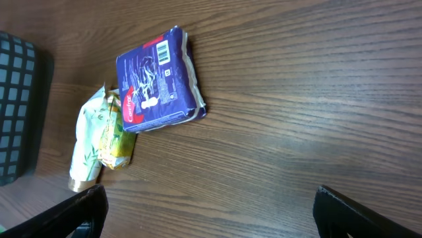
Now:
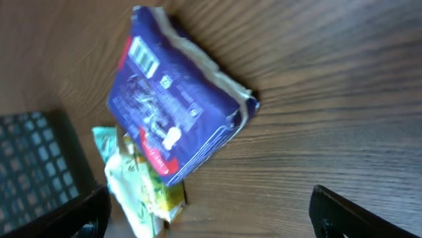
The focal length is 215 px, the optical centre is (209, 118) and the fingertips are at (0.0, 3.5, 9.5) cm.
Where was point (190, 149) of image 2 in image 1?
[157, 114]
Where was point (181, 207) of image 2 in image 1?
[125, 162]
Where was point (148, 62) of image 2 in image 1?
[165, 57]
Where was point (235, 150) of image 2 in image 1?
[190, 131]
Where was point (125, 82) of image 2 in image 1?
[142, 56]
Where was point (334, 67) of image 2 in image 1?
[262, 100]
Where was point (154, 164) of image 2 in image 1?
[125, 113]
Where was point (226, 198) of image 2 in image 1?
[166, 165]
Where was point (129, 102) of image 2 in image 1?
[137, 69]
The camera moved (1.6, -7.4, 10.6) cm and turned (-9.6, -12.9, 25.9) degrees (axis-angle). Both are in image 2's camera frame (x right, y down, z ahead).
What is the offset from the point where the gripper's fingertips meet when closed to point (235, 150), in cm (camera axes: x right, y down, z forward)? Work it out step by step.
Match in image 1: (190, 131)
Lens distortion: small
Corrected for the turn = (190, 131) rotated by (9.6, 12.9, -25.9) degrees = (237, 92)
Parallax in y = 92 - 150 = -58 px
Pixels from centre = 92 - 118 = -26 px
Depth = (focal length * move down - pixels from centre * move ahead) / parallax = (215 * (-7.4) - (-26) * 10.6) / (-58) = (-1591 - (-275.6)) / (-58) = -1315.4 / (-58) = 22.7 cm
Right of the camera = (x - centre x) * depth / focal length = (235 - 209) * 22.7 / 215 = 2.7 cm
Down from the camera = (y - centre y) * depth / focal length = (150 - 118) * 22.7 / 215 = 3.4 cm
Offset = (right, down, depth) - fingertips = (2.7, 3.4, 22.7) - (0.0, 3.5, 9.5) = (2.7, -0.1, 13.2) cm
Between the fingers? no
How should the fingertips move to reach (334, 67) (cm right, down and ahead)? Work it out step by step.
Match in image 1: (262, 100)
Lens distortion: small
Corrected for the turn = (262, 100) rotated by (9.6, 12.9, -25.9) degrees = (295, 25)
Parallax in y = 25 - 67 = -42 px
Pixels from centre = 25 - 118 = -93 px
Depth = (focal length * move down - pixels from centre * move ahead) / parallax = (215 * (-7.4) - (-93) * 10.6) / (-42) = (-1591 - (-985.8)) / (-42) = -605.2 / (-42) = 14.4 cm
Right of the camera = (x - centre x) * depth / focal length = (334 - 209) * 14.4 / 215 = 8.4 cm
Down from the camera = (y - centre y) * depth / focal length = (67 - 118) * 14.4 / 215 = -3.4 cm
Offset = (right, down, depth) - fingertips = (8.4, -3.4, 14.4) - (0.0, 3.5, 9.5) = (8.4, -6.9, 4.9) cm
Between the fingers? no
